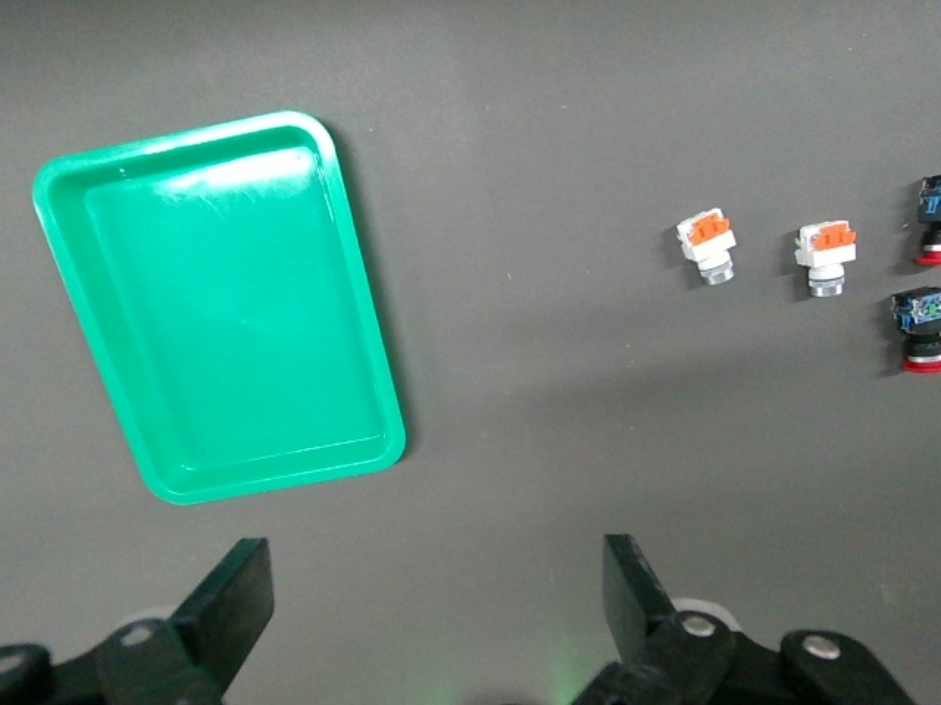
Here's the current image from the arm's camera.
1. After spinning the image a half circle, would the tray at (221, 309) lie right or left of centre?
right
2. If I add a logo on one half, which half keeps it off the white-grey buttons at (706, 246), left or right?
left
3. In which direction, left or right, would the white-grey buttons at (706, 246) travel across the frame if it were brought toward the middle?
left
